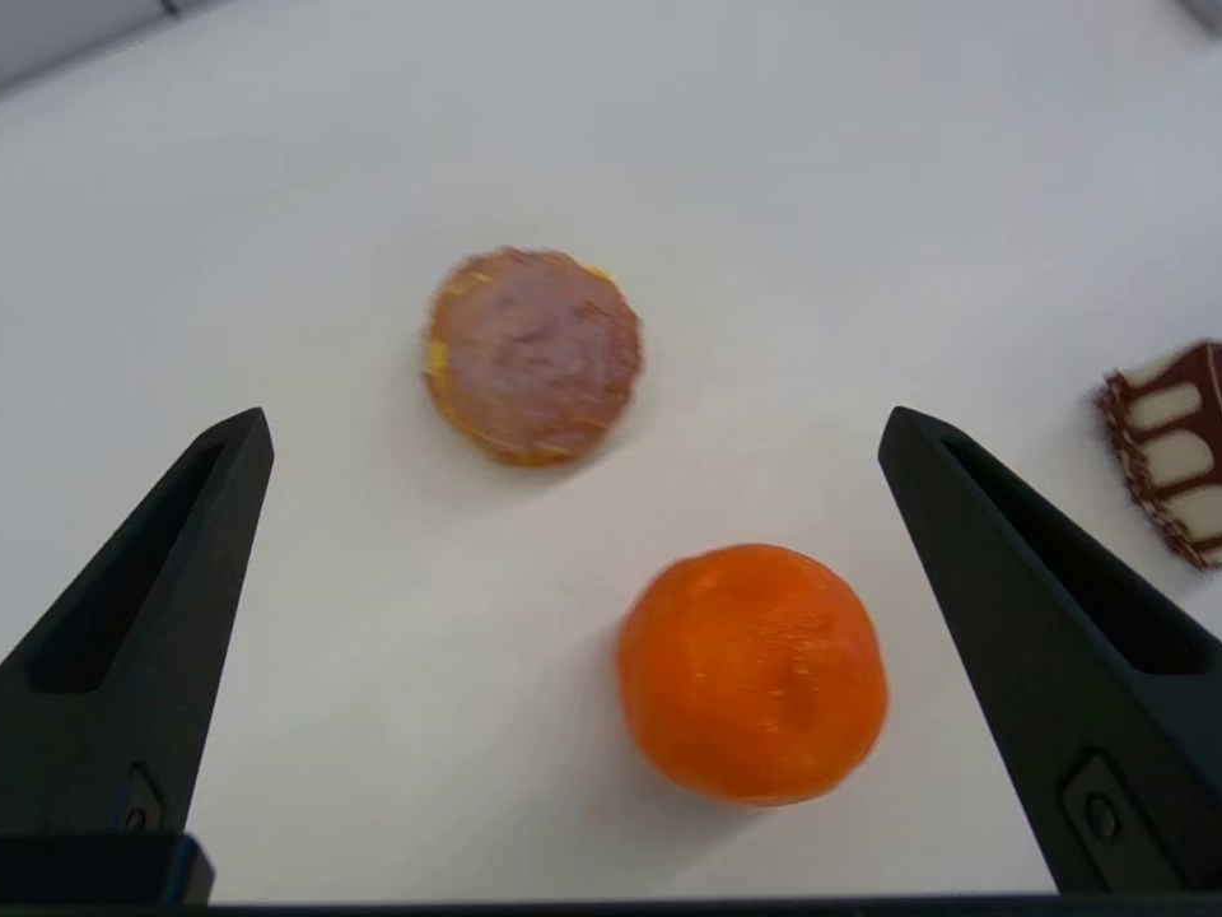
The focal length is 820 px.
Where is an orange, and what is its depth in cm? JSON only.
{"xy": [747, 651], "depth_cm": 21.2}
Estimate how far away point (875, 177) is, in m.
0.34
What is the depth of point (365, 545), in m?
0.29
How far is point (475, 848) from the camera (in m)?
0.27
